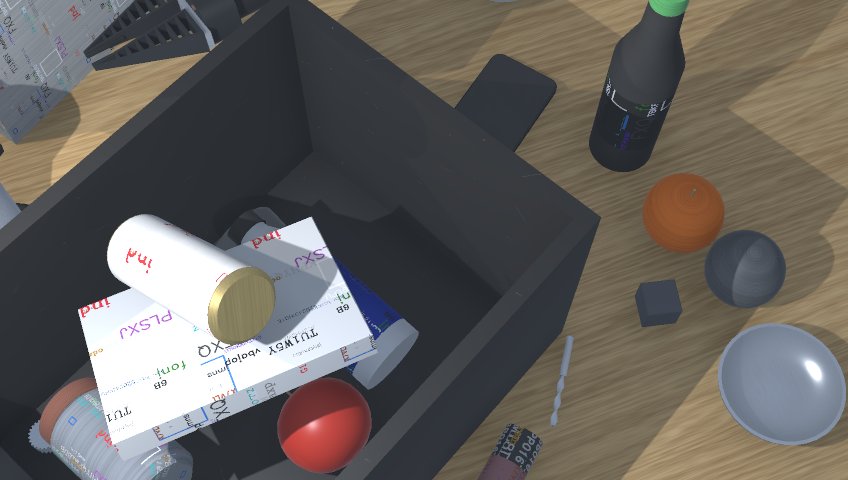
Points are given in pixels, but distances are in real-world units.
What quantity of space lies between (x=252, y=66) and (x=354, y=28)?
26.5 cm

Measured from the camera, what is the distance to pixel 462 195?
836 mm

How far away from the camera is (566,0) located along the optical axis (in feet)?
3.56

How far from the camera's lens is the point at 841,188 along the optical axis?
0.99m

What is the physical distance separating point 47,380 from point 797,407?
624 mm

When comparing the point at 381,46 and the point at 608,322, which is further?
the point at 381,46

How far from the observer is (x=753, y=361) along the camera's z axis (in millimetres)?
915

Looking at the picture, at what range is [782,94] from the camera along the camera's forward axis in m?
1.04

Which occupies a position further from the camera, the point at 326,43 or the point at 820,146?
the point at 820,146

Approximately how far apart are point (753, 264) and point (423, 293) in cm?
28.1

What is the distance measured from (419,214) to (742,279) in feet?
0.91

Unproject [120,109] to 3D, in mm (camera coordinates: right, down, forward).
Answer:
(-291, -125, 1026)

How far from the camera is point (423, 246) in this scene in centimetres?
96.2

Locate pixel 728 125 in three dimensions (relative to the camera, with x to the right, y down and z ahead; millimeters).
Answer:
(291, -110, 1023)

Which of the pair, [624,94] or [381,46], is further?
[381,46]

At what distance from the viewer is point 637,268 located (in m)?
0.96

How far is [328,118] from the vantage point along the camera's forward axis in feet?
3.01
